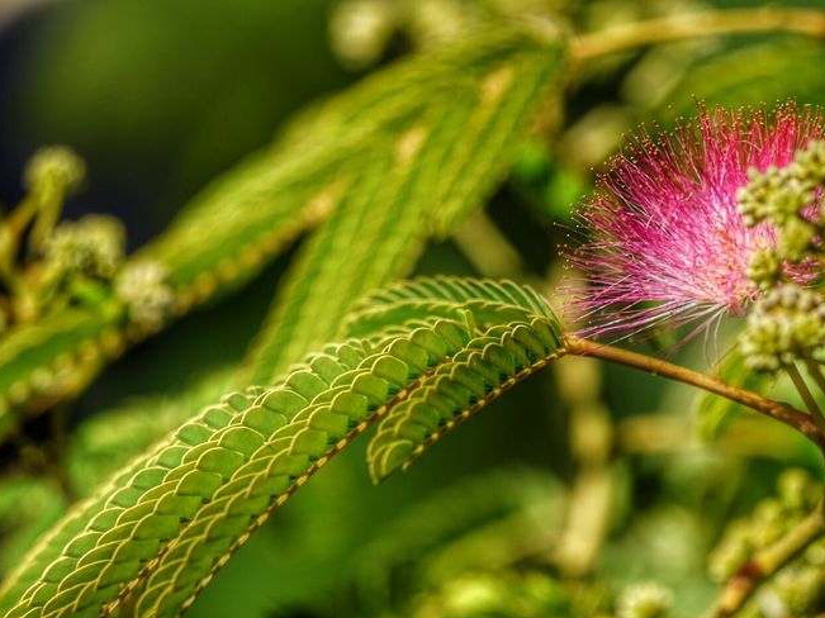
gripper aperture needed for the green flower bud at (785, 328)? 1.3 cm
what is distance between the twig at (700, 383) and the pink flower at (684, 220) 3.1 cm
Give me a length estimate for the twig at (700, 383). 4.0 cm
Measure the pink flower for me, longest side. 4.8 cm
